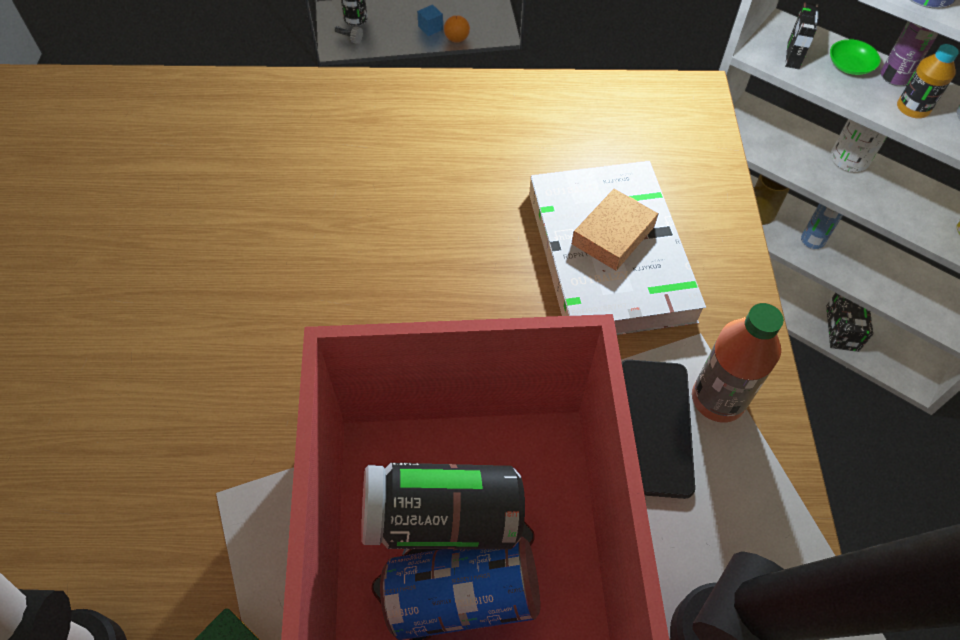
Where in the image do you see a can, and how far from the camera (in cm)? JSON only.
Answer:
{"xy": [458, 590], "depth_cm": 62.6}

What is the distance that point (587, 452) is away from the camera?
2.503 ft

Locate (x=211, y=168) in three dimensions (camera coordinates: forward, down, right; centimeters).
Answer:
(98.3, -18.9, -33.4)

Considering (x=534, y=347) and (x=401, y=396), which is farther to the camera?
(x=401, y=396)

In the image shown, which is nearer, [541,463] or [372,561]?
[372,561]

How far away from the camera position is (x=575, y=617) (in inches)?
27.48

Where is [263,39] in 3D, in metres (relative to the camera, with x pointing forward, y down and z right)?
(2.426, -0.861, -0.665)

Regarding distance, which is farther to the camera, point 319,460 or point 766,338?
point 766,338

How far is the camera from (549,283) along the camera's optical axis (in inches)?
35.23

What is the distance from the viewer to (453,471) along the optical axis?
0.62m

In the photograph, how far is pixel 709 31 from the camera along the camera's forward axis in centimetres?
246.7

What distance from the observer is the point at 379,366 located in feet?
2.30

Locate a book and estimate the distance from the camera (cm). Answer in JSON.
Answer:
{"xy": [643, 276], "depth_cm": 86.2}

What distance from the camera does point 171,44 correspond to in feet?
7.91

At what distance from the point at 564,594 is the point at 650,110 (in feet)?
2.10

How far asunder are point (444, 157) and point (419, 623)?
22.75 inches

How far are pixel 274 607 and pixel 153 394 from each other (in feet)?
0.86

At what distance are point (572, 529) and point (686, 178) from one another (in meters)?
0.47

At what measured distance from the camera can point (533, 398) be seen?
0.77m
